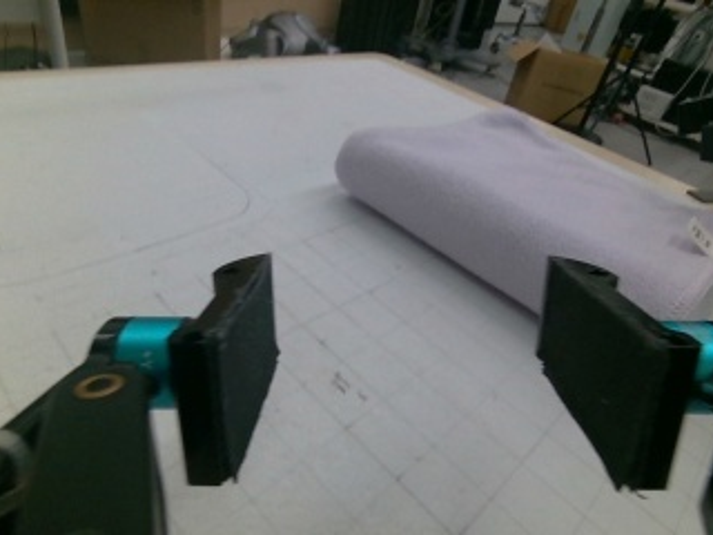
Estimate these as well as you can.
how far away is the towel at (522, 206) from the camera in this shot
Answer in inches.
Depth: 9.0 inches.

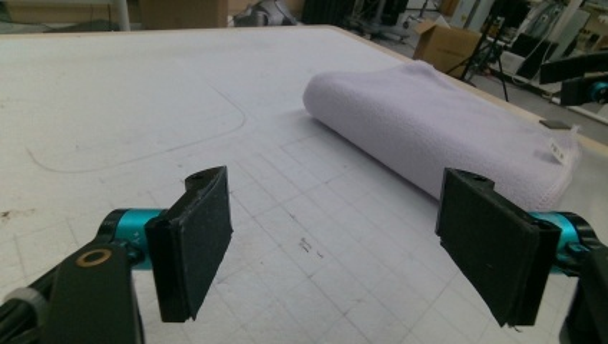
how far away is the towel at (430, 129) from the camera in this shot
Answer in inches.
Depth: 8.3 inches.

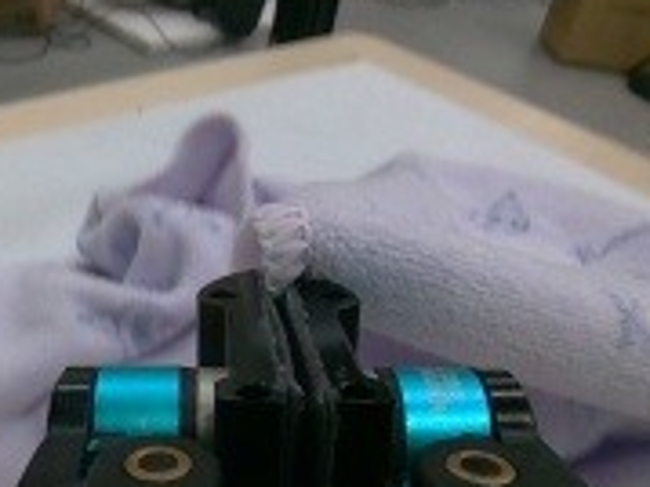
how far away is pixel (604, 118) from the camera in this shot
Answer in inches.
Depth: 95.9 inches.

